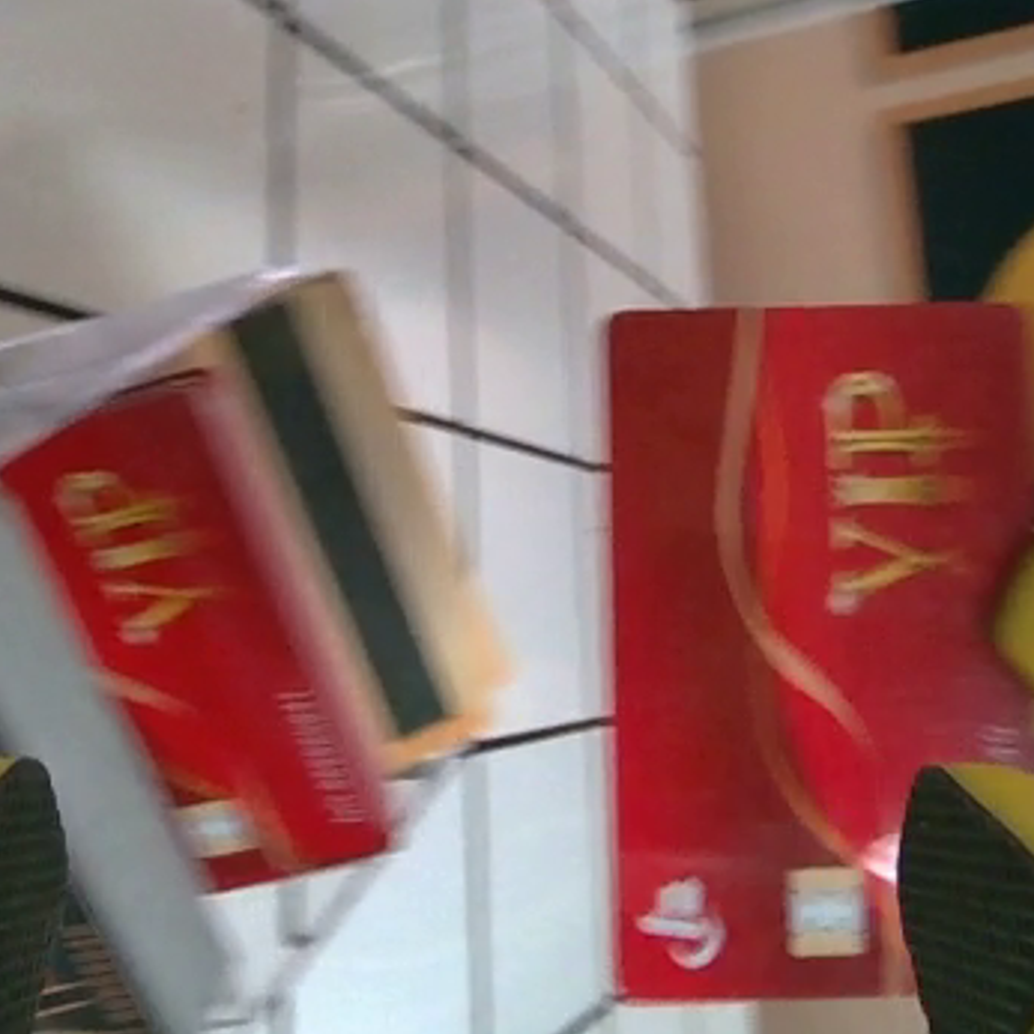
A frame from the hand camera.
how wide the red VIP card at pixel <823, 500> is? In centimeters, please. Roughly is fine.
5 cm.
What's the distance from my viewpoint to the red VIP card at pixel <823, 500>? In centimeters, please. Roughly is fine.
15 cm.
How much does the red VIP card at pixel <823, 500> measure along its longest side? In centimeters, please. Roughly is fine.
8 cm.
